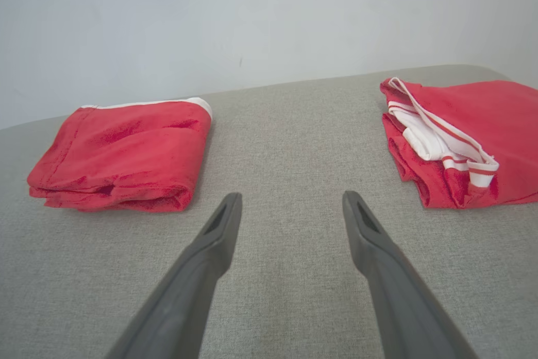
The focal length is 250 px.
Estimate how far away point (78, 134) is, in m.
0.271
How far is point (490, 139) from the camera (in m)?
0.227
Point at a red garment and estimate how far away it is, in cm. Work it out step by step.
Position in the image: (121, 162)
Edge pixels: (44, 154), (202, 154)
Size in pixels = 202 - 44 = 158 px
Physical size ~ 16.2 cm
Distance = focal length * physical size / size in pixels = 250 * 16.2 / 158 = 25.6 cm
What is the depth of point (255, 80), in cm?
59.3
